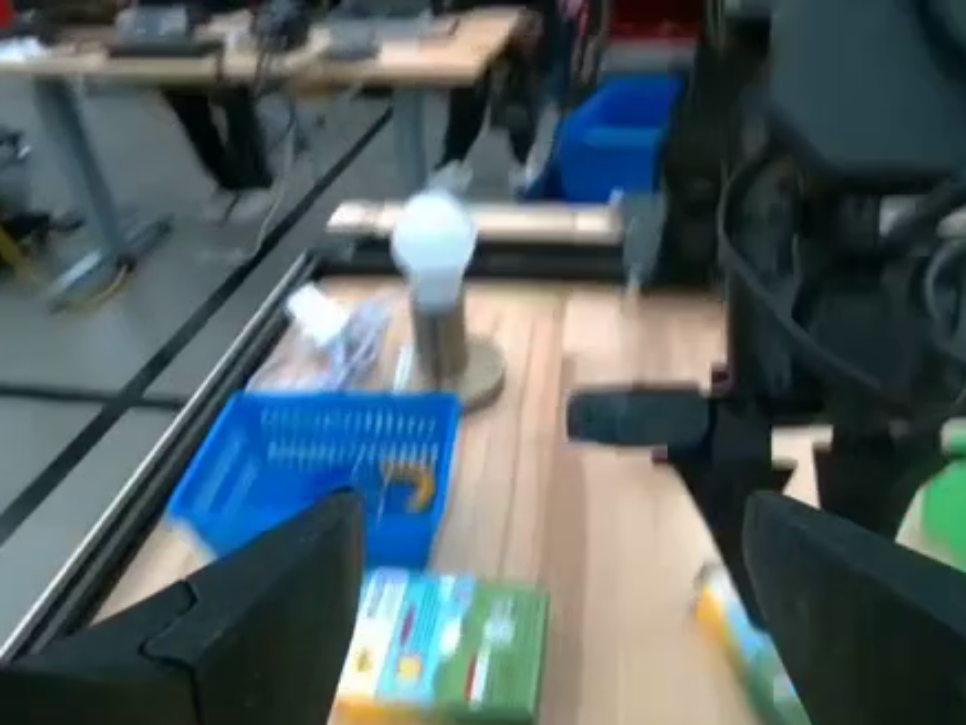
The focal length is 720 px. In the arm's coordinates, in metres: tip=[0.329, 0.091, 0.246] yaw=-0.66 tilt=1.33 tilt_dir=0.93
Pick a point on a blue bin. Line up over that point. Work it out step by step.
Blue bin: pixel (326, 463)
Going straight down, the gripper lands: below the image
Gap right in the image ≈ -0.147 m
Gap up in the image ≈ 0.304 m
Image right, in the arm's axes = (cos(yaw), sin(yaw)) = (cos(-0.66), sin(-0.66)) = (0.790, -0.613)
Image up, in the arm's axes = (-sin(yaw), cos(yaw)) = (0.613, 0.790)
Move = gap right · image right + gap up · image up = -0.147 · (0.790, -0.613) + 0.304 · (0.613, 0.790) = (0.070, 0.330) m
Goal = tip + move = (0.329, 0.091) + (0.070, 0.330) = (0.399, 0.421) m
Distance to move = √(0.070² + 0.330²) = 0.337 m
Lined up already (within 0.02 m)? 0.337 ≥ 0.02, so no
